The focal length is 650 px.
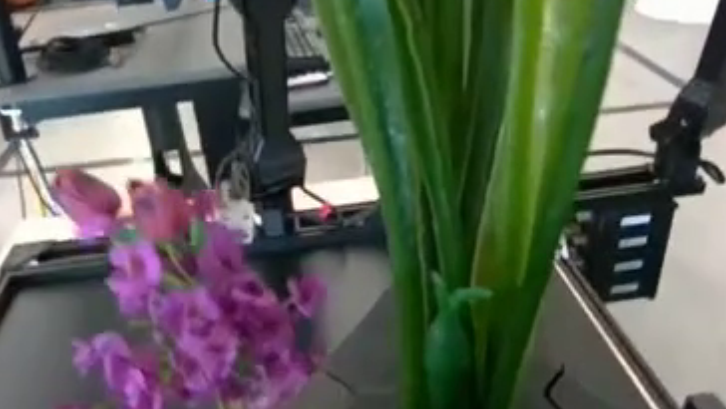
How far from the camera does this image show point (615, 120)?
137.17 inches

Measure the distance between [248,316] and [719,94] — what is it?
0.775 m

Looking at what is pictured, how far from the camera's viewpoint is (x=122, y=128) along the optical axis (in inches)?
135.78

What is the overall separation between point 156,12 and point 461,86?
5.200ft

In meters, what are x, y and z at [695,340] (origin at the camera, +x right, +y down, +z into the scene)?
(1.046, 0.428, 2.020)

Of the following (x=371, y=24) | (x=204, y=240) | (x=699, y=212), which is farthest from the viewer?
(x=699, y=212)

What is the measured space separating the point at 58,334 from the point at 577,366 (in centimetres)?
61.2

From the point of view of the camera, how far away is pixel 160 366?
38.3cm

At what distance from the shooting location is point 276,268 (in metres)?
0.885

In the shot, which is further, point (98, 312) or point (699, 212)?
point (699, 212)

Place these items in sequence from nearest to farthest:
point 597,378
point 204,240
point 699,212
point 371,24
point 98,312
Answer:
point 371,24
point 204,240
point 597,378
point 98,312
point 699,212

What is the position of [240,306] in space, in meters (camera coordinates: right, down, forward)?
(-0.079, 0.065, 0.414)

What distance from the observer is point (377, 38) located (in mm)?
68

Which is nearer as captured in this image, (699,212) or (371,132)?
(371,132)

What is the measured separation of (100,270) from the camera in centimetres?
89.0

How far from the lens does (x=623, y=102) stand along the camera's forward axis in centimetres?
365.0

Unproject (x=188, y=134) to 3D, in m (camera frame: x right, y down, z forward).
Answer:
(-0.745, -0.298, 2.758)

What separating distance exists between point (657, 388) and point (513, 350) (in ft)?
2.223

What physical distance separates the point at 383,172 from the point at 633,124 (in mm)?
3673

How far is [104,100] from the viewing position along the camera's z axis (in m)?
1.150

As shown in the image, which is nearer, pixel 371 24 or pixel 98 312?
pixel 371 24

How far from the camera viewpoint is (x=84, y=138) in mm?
3384
